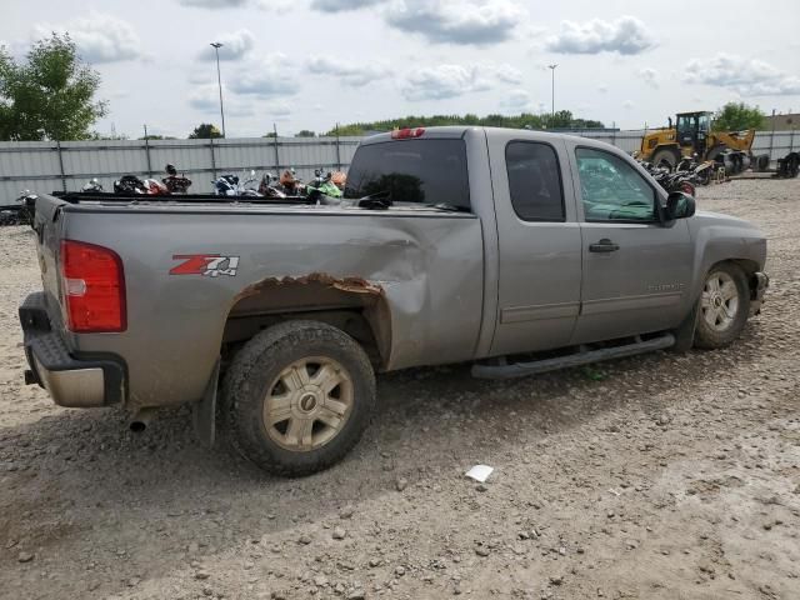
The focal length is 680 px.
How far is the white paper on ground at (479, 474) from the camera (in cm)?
370.7
